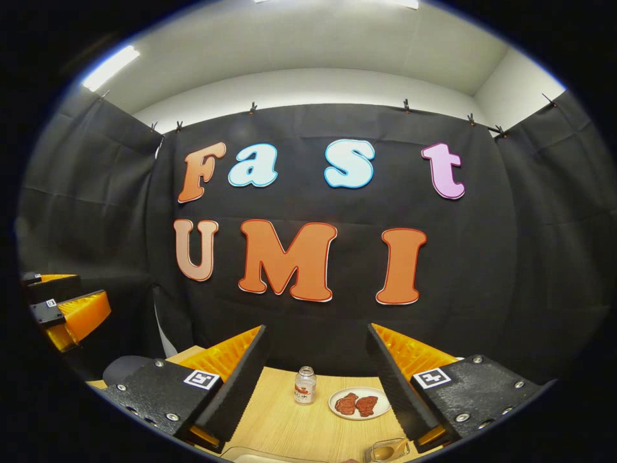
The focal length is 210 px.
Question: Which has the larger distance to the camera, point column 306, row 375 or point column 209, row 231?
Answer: Point column 209, row 231 lies farther out.

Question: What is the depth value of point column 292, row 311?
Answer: That's 725 mm.

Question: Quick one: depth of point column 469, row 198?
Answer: The depth is 648 mm.

